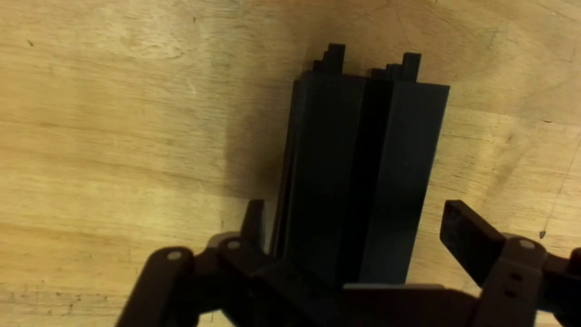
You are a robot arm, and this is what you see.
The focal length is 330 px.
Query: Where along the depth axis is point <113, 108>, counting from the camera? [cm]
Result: Looks like 19.2 cm.
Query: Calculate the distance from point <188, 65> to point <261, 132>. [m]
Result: Estimated: 0.056 m.
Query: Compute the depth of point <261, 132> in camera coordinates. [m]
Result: Maybe 0.203 m.
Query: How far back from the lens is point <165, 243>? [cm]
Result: Approximately 21.9 cm.
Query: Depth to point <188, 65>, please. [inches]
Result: I'd estimate 7.4 in.
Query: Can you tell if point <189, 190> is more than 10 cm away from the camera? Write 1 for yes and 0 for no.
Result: 1
